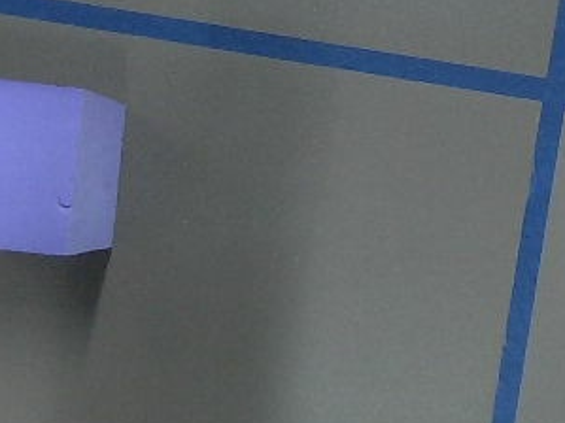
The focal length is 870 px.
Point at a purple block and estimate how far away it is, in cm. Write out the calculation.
Location: (12, 163)
Edges: (3, 248), (19, 83)
Apparent size = √((19 - 3)² + (248 - 83)²) = 166 px
Physical size ≈ 5.9 cm
Distance = focal length · physical size / apparent size = 870 · 5.9 / 166 = 30.9 cm
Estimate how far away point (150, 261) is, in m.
0.369
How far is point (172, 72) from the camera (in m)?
0.371
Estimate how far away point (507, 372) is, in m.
0.370
